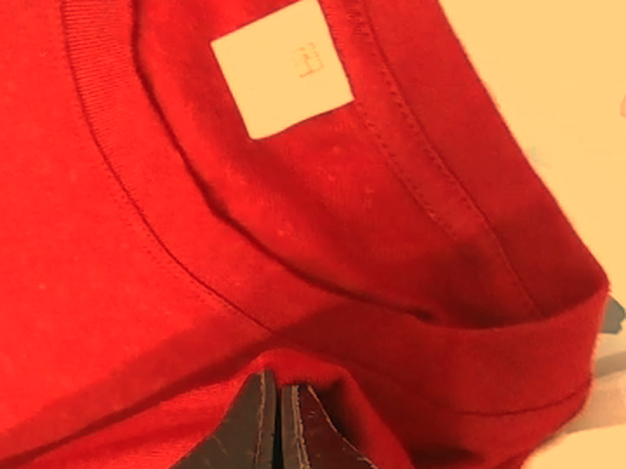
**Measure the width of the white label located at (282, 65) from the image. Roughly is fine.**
about 3 cm

